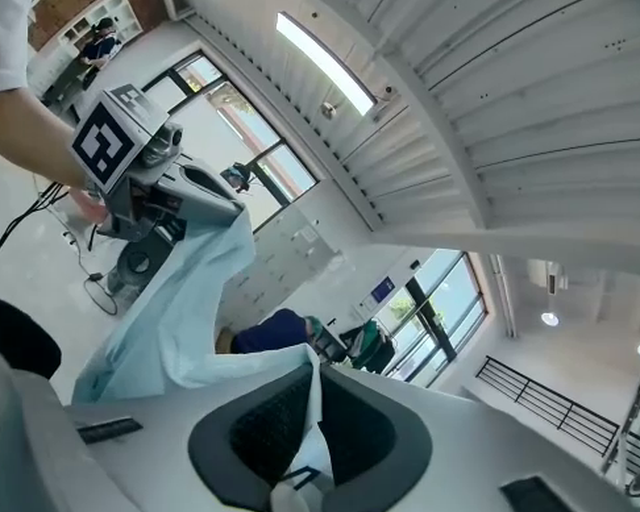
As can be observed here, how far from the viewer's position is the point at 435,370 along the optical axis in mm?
4595

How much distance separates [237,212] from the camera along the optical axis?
21.5cm

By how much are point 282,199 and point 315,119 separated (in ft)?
4.292

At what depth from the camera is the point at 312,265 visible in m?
2.636

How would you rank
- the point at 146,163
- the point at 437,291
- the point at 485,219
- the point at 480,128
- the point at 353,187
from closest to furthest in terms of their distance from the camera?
the point at 146,163, the point at 480,128, the point at 485,219, the point at 353,187, the point at 437,291

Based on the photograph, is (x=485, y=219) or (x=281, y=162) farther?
(x=281, y=162)

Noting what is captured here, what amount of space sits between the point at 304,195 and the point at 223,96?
2.251m

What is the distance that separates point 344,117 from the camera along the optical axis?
2.083m

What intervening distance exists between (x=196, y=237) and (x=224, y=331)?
2683 mm

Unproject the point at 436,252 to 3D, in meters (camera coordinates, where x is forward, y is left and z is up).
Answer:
(4.008, -2.557, 0.098)

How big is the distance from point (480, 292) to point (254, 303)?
5900mm

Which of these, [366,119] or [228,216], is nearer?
[228,216]

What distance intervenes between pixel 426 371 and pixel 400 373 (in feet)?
3.038

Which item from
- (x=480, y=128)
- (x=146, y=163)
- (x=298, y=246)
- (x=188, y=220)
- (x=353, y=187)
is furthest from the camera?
(x=353, y=187)

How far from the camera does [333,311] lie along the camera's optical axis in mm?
3213

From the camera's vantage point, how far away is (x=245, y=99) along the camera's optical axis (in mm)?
2731

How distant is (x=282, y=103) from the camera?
2566 mm

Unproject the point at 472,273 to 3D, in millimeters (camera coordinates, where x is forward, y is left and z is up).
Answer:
(4513, -4026, -429)

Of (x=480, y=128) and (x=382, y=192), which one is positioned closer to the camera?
(x=480, y=128)

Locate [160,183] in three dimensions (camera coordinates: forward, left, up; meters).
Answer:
(0.148, 0.146, 0.068)

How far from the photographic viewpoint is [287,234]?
2539mm

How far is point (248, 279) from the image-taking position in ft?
8.236

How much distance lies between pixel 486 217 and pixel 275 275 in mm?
2393
